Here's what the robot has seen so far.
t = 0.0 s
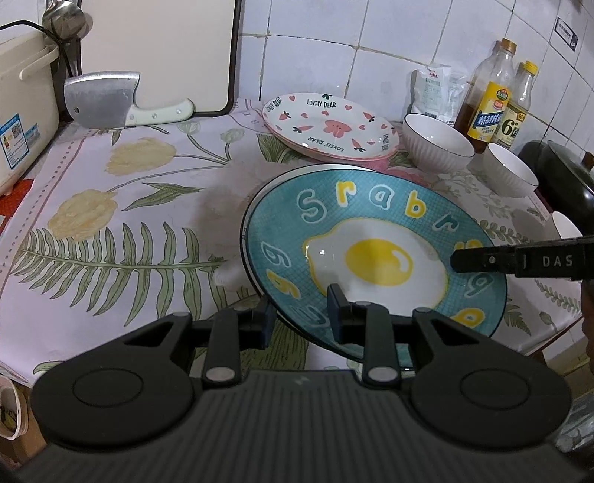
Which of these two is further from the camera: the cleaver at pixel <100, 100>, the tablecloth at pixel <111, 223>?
The cleaver
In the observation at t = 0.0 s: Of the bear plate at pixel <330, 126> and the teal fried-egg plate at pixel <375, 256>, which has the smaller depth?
The teal fried-egg plate
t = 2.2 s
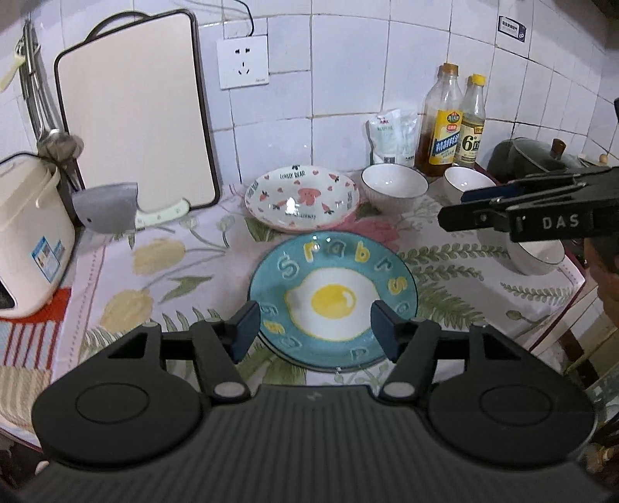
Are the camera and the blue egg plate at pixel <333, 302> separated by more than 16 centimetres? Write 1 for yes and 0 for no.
1
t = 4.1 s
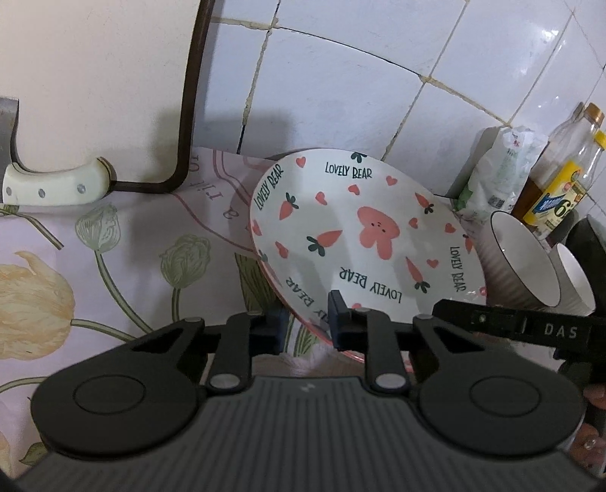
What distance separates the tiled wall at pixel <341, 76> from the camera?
21.3 centimetres
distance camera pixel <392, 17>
17.1 centimetres
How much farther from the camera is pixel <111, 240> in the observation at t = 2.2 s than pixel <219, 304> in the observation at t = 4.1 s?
28.5 centimetres
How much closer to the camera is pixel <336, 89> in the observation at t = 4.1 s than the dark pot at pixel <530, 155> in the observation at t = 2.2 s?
29.3 centimetres
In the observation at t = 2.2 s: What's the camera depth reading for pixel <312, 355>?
28.4 centimetres
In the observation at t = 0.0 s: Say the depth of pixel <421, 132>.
38.9 centimetres
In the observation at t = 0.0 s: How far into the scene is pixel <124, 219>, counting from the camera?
23.9 centimetres
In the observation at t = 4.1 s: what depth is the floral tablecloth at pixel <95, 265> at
14.3 centimetres
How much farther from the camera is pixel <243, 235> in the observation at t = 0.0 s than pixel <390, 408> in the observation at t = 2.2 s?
11.1 centimetres
